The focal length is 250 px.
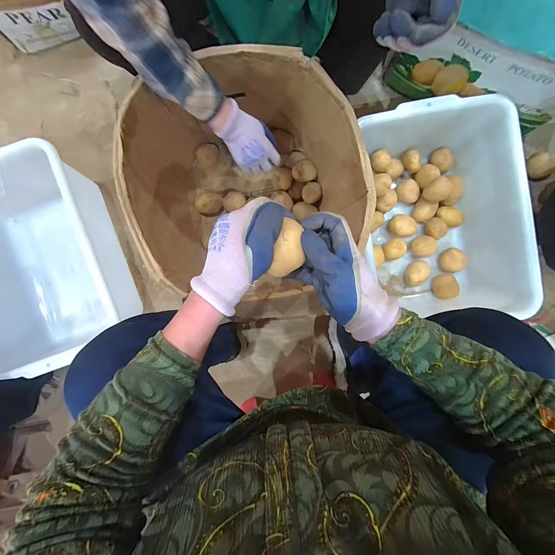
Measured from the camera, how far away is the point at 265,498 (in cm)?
21.2

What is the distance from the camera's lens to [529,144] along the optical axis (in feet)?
2.404

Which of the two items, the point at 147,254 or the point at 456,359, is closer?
the point at 456,359

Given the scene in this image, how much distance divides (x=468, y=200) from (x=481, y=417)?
0.651 meters

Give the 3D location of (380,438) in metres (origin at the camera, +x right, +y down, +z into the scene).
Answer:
(0.108, 0.167, 0.266)

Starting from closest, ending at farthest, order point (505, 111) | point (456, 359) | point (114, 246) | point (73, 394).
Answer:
point (456, 359), point (73, 394), point (505, 111), point (114, 246)

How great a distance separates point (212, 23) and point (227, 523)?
0.814 meters

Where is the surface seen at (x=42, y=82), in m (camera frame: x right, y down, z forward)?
(-0.696, -0.579, 0.757)

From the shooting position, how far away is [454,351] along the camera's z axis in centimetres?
25.7

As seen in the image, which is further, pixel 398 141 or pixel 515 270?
pixel 398 141

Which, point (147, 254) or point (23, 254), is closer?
point (147, 254)

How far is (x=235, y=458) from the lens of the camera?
26.0cm

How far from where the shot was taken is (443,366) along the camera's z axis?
255 mm

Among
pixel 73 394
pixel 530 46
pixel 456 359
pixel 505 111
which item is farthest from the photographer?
pixel 505 111

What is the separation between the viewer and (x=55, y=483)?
0.681ft

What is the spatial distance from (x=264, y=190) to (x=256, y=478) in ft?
2.232

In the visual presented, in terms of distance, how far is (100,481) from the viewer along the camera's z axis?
0.707 ft

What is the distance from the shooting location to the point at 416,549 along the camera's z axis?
6.50 inches

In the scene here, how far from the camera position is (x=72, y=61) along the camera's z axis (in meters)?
0.705

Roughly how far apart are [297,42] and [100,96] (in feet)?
2.003

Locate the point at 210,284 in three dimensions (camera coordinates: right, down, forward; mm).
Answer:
(-68, 7, 258)

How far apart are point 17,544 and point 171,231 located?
50.8 centimetres

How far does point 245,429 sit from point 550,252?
0.732 metres
